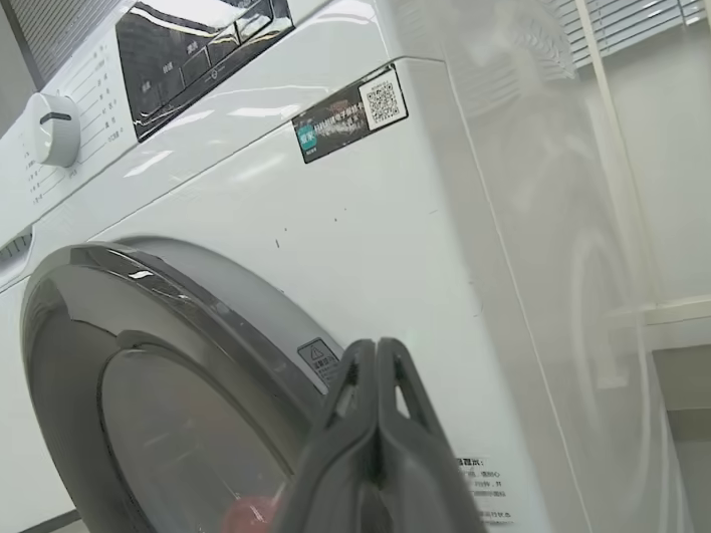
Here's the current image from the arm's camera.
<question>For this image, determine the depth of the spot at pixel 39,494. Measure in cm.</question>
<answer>165.3 centimetres.</answer>
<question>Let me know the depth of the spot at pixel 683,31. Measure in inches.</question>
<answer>33.6 inches.</answer>
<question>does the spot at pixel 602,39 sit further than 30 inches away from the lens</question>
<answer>Yep.</answer>
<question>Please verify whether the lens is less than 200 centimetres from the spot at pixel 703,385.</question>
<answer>Yep.</answer>
